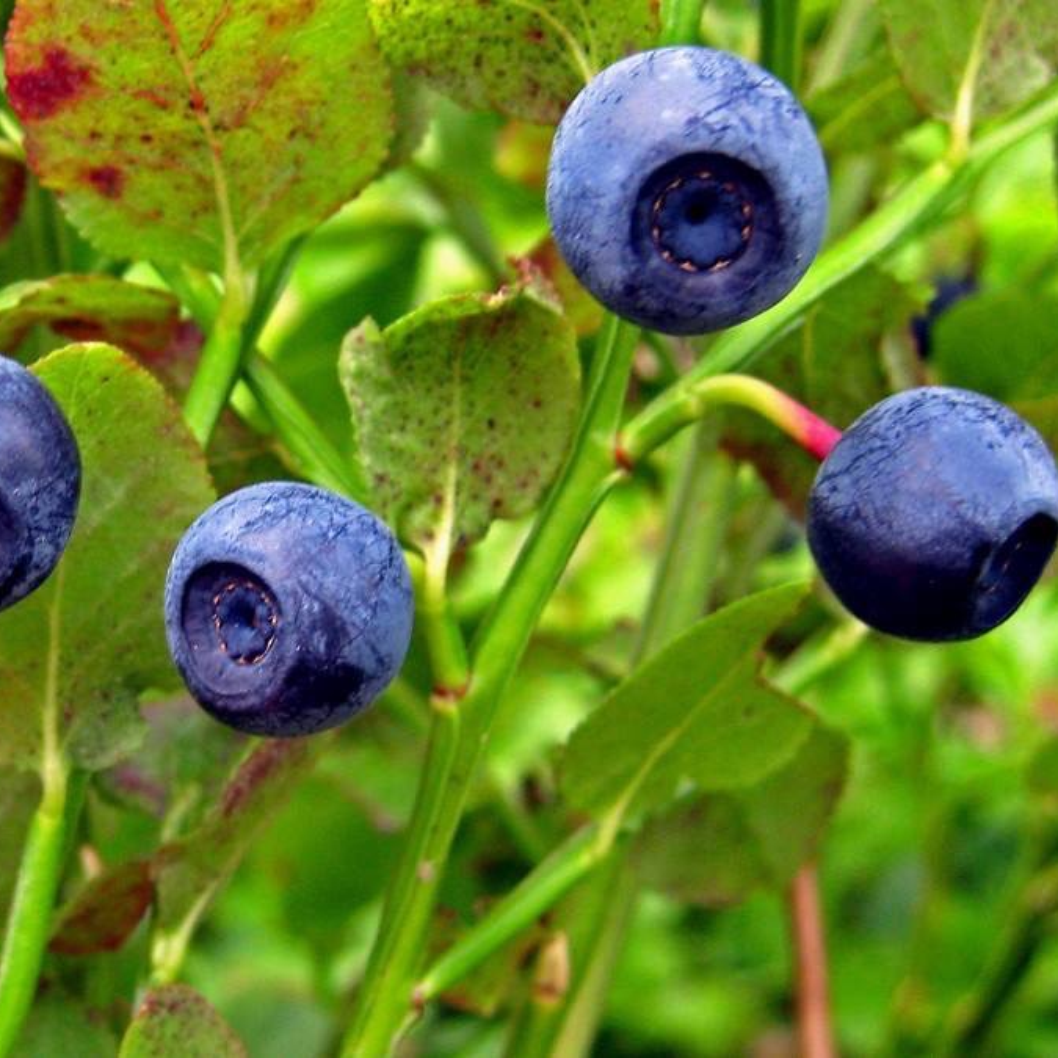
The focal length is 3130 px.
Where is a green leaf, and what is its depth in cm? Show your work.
Pixel: (88, 586)
Edge pixels: (24, 764), (152, 380)
Size in the image = √((152 - 24)² + (764 - 380)²) = 405 px
Real size ≈ 1.2 cm
Depth = focal length × real size / size in the image = 3130 × 1.2 / 405 = 9.3 cm
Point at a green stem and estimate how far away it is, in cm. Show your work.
Pixel: (491, 696)
Edge pixels: (350, 1052), (626, 325)
Size in the image = √((626 - 350)² + (1052 - 325)²) = 778 px
Real size ≈ 2.3 cm
Depth = focal length × real size / size in the image = 3130 × 2.3 / 778 = 9.3 cm
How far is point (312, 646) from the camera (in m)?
0.082
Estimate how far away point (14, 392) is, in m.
0.081
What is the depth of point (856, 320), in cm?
10.4
